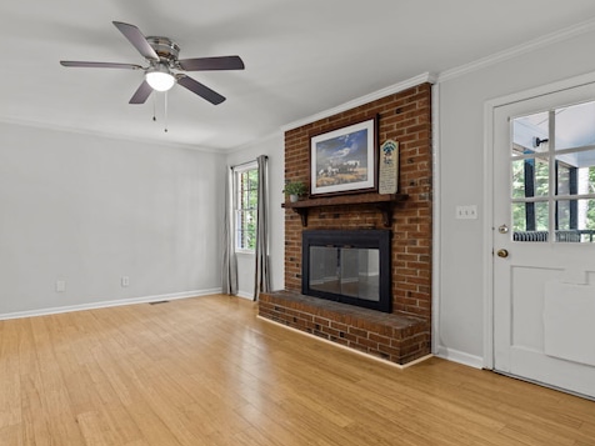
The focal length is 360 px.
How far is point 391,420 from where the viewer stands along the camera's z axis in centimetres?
207

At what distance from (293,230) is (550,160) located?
2.66 meters

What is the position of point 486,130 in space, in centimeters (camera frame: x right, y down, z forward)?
(144, -70, 300)

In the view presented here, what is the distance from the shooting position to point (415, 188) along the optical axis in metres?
3.36

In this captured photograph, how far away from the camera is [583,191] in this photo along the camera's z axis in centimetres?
260

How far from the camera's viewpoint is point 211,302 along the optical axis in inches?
197

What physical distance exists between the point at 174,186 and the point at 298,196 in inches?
83.6

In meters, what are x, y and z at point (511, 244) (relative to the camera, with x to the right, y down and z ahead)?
(1.57, 0.17, 2.86)

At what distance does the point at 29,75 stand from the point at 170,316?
9.29ft

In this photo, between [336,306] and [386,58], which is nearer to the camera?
[386,58]

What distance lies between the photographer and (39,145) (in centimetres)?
416

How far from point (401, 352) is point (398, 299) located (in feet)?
2.06

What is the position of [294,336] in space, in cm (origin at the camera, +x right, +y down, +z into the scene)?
(-5, 115, 358)

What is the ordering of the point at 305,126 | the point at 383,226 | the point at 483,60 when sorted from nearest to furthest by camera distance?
the point at 483,60
the point at 383,226
the point at 305,126

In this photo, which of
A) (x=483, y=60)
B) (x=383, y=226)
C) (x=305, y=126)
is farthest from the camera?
(x=305, y=126)

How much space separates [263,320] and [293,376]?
158 centimetres

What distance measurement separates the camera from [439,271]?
10.5 feet

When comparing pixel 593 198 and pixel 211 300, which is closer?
pixel 593 198

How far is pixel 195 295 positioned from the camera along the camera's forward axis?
5.46 m

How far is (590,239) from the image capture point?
2.55m

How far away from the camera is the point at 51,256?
13.8ft

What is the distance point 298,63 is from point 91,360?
2.95 metres
